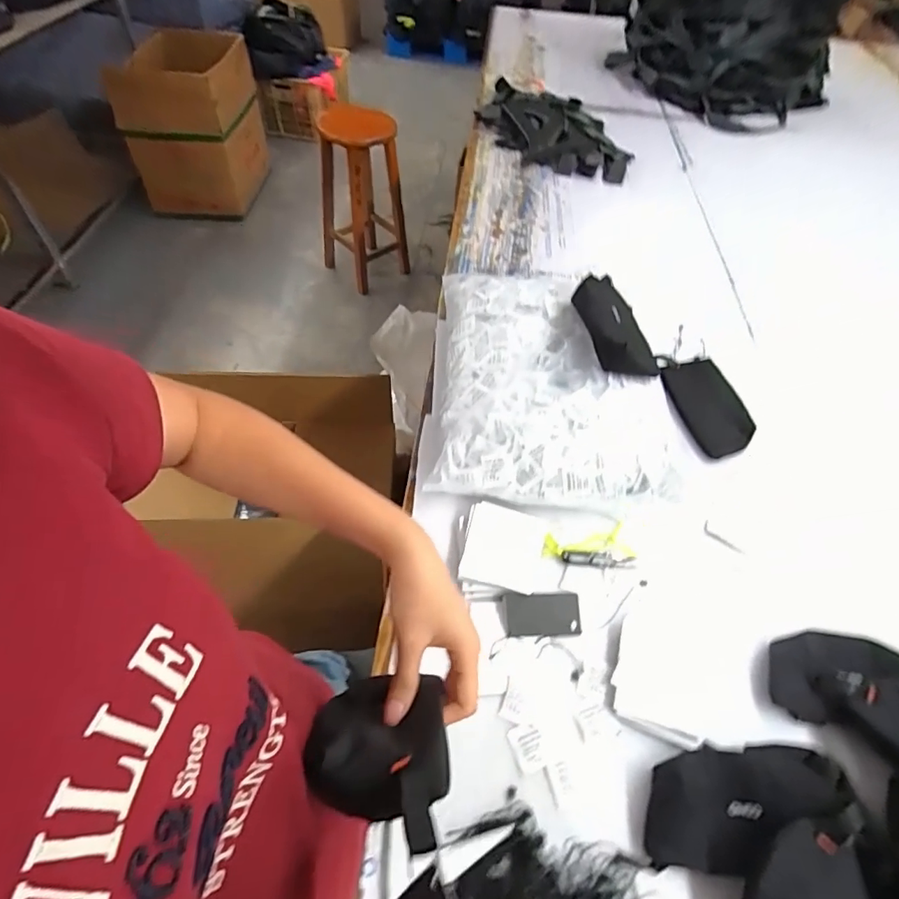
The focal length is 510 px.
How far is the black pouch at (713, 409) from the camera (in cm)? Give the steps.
Edge pixels: (669, 361), (727, 457)
Actual size ≈ 17.8 cm
Size in the image = √((727 − 669)² + (457 − 361)²) = 112 px
Depth = focal length × actual size ÷ size in the image = 510 × 17.8 ÷ 112 = 81.1 cm
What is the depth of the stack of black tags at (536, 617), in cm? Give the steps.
Edge pixels: (502, 615), (579, 614)
Actual size ≈ 9.2 cm
Size in the image = √((579 − 502)² + (615 − 614)²) = 77 px
Depth = focal length × actual size ÷ size in the image = 510 × 9.2 ÷ 77 = 60.9 cm
